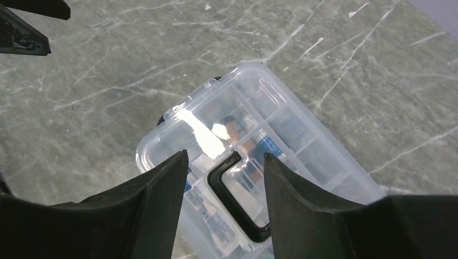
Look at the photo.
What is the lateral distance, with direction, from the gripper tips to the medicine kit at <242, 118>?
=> 1.5 cm right.
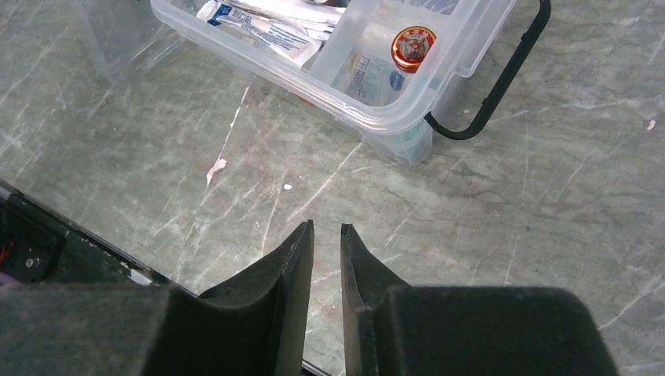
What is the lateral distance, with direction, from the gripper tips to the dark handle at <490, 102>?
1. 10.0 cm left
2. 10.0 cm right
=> 2.
